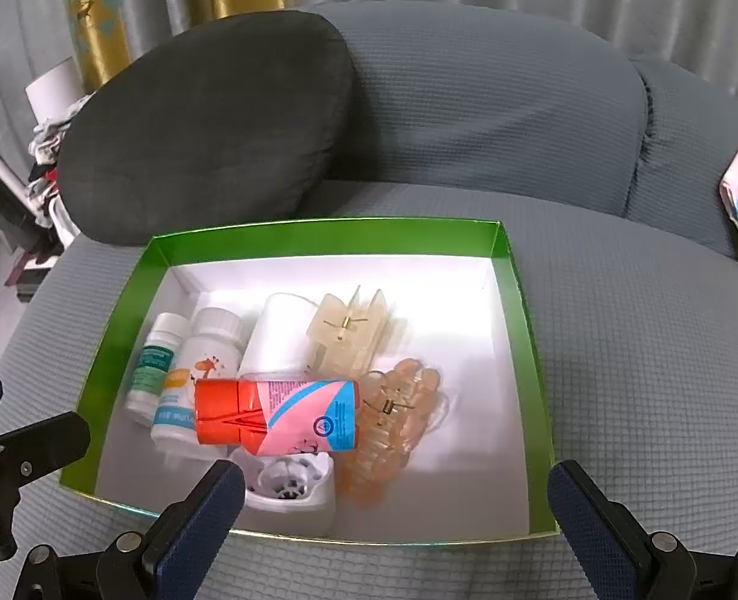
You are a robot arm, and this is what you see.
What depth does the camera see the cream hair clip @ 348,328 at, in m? 0.233 m.
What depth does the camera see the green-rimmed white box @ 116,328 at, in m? 0.221 m.
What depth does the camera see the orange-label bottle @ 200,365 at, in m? 0.211 m.
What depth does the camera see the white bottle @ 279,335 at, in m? 0.237 m.
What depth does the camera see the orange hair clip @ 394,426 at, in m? 0.195 m.
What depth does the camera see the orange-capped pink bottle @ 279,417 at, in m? 0.162 m.
